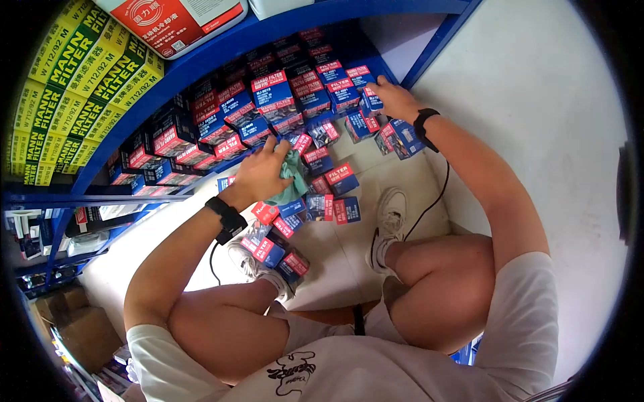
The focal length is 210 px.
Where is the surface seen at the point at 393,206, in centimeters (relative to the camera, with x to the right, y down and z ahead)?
(23.6, 4.1, 62.3)

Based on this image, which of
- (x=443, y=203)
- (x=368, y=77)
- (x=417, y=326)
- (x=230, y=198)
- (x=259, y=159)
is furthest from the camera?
(x=443, y=203)

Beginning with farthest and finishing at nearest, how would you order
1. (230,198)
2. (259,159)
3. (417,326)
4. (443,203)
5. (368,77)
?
1. (443,203)
2. (368,77)
3. (259,159)
4. (230,198)
5. (417,326)

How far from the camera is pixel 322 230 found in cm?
67.4

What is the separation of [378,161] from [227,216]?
52.3 centimetres

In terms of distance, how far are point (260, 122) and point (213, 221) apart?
1.025 feet

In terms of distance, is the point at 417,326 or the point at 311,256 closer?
the point at 417,326

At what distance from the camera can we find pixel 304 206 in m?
0.557

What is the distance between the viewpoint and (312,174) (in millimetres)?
623

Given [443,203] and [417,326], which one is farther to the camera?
[443,203]

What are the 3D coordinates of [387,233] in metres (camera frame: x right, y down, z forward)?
(0.200, 0.116, 0.572)

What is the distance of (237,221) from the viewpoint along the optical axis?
0.356m

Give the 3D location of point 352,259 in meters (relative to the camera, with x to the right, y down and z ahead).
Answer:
(0.115, 0.224, 0.670)

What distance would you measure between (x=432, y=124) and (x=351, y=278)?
1.809ft

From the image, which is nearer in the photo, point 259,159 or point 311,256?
point 259,159

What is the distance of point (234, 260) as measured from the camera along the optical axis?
0.630 meters

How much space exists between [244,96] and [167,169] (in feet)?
0.861

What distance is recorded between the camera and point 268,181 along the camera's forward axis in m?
0.361

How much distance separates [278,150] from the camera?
0.380m

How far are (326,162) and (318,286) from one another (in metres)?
0.422

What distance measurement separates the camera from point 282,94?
0.386 m

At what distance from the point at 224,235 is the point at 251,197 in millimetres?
88

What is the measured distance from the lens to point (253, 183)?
345mm
